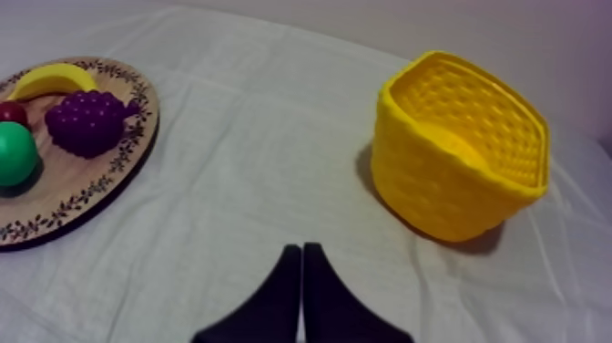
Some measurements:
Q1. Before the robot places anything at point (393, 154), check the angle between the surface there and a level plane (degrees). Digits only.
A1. 81

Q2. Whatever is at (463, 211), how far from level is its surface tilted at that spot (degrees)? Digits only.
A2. 84

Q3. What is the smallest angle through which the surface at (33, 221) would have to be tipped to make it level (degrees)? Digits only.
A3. 8

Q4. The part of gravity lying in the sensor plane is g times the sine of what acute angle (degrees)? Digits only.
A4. 44

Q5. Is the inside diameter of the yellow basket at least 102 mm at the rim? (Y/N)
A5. Y

